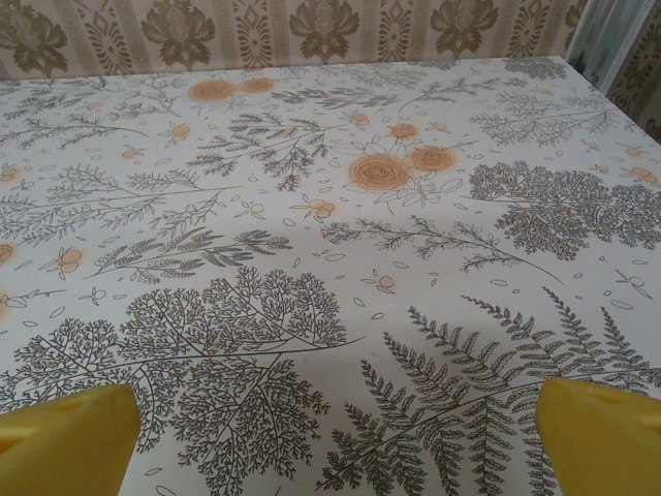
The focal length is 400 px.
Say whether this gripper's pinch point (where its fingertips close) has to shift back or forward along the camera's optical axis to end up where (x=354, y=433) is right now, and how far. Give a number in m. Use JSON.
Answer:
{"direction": "forward", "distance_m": 0.069}

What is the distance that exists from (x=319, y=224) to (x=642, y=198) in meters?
0.21

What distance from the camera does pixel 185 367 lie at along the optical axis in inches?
7.13

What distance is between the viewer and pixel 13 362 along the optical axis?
7.18 inches

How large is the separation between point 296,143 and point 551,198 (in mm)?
178

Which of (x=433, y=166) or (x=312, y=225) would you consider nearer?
(x=312, y=225)

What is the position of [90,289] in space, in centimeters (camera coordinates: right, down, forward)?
(-12.8, 2.2, 21.0)

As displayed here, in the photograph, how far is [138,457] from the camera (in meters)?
0.16

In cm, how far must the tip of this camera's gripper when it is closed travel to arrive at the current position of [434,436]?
8.8

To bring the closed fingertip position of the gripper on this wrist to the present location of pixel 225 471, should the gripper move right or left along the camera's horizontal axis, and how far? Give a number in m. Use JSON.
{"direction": "left", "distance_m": 0.042}

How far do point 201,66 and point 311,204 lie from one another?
25.9cm

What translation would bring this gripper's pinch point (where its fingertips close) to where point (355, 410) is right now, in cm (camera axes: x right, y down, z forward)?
(0.8, 3.2, 7.5)

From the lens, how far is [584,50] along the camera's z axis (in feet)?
1.40

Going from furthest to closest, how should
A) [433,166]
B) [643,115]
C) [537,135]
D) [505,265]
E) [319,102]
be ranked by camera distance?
[643,115] → [319,102] → [537,135] → [433,166] → [505,265]

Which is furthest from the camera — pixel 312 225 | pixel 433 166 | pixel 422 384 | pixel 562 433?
pixel 433 166

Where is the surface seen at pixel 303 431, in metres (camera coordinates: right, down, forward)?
(-0.012, 0.074, 0.162)

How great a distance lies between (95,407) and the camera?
7.9 cm

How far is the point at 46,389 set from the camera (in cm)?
17.4

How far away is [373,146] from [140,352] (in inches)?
8.05

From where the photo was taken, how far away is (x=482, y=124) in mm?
317

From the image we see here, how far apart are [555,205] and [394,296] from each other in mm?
130

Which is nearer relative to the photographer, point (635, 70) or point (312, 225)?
point (312, 225)

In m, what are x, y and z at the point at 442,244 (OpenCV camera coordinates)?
(0.062, -0.002, 0.231)

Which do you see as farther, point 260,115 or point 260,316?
point 260,115

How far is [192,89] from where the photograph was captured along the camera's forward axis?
358mm

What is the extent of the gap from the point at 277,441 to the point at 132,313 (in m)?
0.10

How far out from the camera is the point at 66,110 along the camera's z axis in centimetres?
33.4
